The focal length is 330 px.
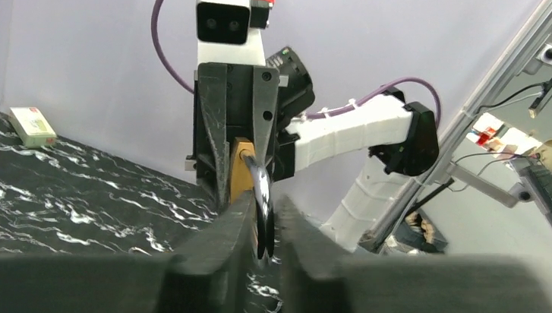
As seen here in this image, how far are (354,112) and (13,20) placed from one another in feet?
2.485

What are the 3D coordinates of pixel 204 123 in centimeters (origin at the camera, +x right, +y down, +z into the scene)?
(-5.4, -2.5, 24.6)

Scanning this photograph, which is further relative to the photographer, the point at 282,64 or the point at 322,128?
the point at 322,128

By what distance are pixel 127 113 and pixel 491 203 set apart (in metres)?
2.892

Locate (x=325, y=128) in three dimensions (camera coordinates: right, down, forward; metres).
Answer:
(0.063, -0.037, 0.425)

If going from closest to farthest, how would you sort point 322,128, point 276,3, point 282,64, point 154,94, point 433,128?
point 282,64
point 322,128
point 433,128
point 276,3
point 154,94

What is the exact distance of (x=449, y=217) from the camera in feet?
9.861

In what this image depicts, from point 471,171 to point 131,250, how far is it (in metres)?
0.859

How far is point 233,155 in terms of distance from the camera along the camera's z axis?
8.76 inches

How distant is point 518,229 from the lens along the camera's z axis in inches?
94.80

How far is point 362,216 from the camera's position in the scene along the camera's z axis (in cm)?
57.7

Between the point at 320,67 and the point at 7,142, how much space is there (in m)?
0.697

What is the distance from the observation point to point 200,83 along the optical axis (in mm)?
251

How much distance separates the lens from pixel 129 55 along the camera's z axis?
0.732 m

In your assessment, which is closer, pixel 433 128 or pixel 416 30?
pixel 433 128

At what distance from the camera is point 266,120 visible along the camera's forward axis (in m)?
0.263

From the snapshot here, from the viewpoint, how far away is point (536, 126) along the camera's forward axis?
2798mm

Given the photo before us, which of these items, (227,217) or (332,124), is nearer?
(227,217)

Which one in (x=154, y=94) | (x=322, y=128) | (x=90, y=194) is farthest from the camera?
(x=154, y=94)

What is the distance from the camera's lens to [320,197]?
93.5 cm

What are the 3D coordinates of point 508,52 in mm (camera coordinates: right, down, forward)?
(530, -238, 753)

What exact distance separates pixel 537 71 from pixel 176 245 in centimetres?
88.0

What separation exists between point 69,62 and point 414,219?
9.430 feet
